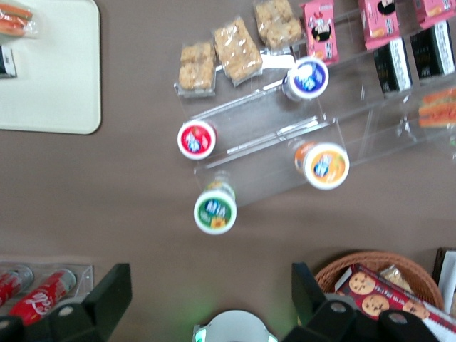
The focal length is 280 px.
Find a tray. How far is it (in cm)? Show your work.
Position in the image: (54, 94)
Edge pixels: (16, 66), (100, 66)
Span in pixels = 100 - 16 = 84 px
Actual span ≈ 17.4 cm
Distance from the camera = focal length × actual span / span in pixels = 280 × 17.4 / 84 = 58.0 cm
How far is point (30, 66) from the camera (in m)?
0.556
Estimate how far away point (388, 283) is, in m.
0.520
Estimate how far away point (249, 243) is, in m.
0.605
